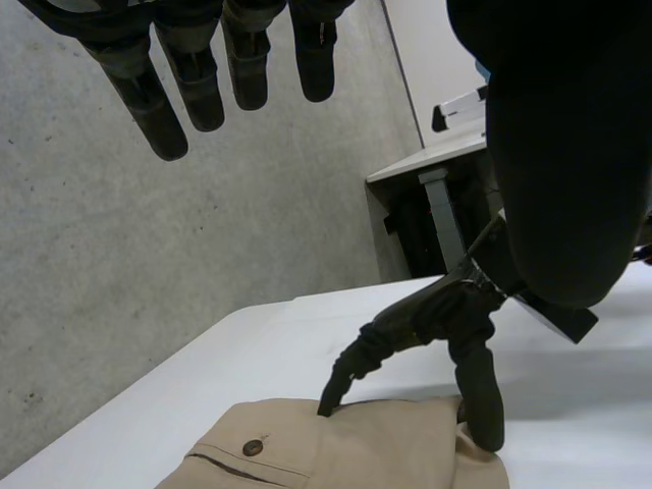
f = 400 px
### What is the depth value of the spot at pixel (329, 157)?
About 1.522 meters.

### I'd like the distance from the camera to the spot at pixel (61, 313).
It's 0.634 meters away.

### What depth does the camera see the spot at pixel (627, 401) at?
That's 0.309 meters.

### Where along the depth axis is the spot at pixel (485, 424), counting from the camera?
About 0.288 meters from the camera.

